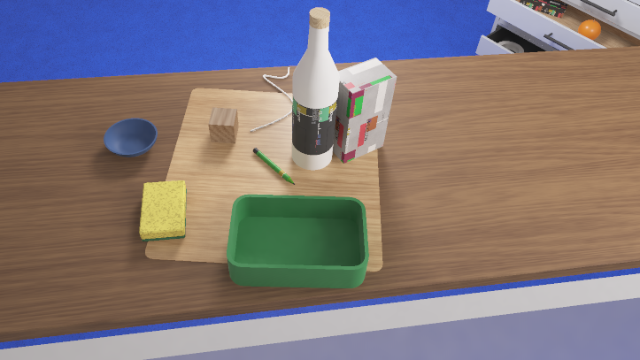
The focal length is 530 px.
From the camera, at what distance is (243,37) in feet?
7.910

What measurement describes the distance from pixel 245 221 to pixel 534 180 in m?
0.536

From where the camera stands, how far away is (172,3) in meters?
2.559

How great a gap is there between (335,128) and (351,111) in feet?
0.253

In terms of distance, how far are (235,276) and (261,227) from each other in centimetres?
11.1

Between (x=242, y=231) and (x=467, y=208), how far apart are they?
39.5cm

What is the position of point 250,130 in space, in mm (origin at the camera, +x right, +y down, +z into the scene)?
(-134, -96, 1036)

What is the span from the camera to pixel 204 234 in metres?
0.878

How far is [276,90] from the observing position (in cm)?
112.3

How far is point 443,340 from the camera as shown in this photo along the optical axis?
0.419 metres

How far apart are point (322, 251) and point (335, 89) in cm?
26.1

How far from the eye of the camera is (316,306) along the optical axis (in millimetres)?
1565

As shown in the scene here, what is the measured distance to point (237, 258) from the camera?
84.8 centimetres

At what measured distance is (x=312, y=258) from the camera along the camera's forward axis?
33.64 inches

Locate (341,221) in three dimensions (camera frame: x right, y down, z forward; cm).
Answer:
(3.6, 7.0, 90.5)

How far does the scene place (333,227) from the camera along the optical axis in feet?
2.940

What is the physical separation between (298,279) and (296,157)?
255 mm

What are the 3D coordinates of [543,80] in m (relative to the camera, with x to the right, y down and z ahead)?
(0.497, -0.222, 1.191)
